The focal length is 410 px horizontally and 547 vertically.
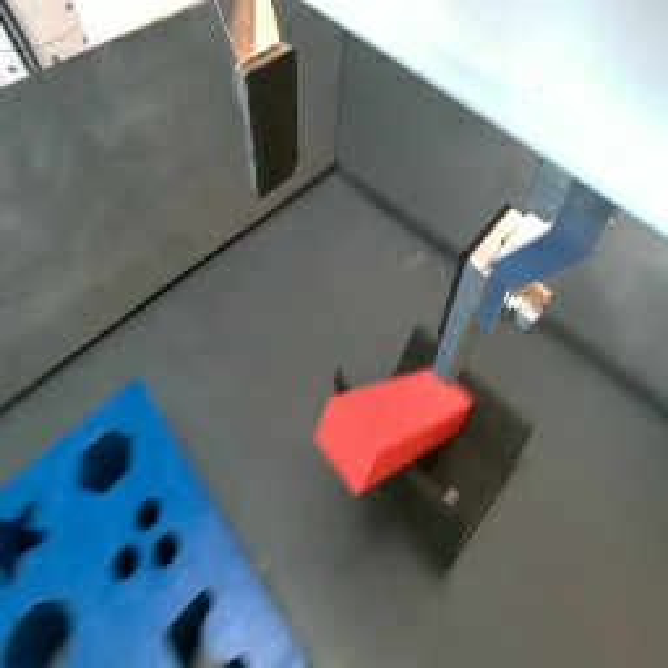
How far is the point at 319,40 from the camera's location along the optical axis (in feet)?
1.859

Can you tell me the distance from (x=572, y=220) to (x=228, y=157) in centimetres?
48.1

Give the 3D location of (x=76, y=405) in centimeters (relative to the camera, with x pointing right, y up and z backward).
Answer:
(-24.9, -5.2, -40.5)

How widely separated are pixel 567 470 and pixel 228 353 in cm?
32.5

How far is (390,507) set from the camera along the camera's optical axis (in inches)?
13.14

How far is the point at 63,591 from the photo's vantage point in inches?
10.49

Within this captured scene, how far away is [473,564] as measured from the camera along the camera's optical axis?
0.307 metres

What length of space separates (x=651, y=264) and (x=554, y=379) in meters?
0.114

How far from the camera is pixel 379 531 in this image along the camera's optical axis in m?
0.325

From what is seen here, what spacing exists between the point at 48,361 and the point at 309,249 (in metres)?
0.298

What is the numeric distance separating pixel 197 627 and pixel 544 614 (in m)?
0.243

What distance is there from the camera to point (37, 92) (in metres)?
0.418

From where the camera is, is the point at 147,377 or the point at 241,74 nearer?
the point at 241,74

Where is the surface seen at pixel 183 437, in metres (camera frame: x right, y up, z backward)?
(-0.132, -0.070, -0.379)

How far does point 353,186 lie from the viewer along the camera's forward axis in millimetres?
567

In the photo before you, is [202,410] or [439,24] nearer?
[439,24]

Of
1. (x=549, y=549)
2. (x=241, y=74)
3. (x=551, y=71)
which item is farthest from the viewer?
(x=549, y=549)

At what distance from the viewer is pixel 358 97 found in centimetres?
56.4

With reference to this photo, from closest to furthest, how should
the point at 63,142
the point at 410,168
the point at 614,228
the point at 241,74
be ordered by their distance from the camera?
the point at 241,74
the point at 614,228
the point at 63,142
the point at 410,168

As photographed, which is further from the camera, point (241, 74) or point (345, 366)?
point (345, 366)

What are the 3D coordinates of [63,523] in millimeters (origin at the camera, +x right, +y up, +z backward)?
(-188, -100, -290)

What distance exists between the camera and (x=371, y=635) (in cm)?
28.8

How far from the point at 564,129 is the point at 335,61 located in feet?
1.901
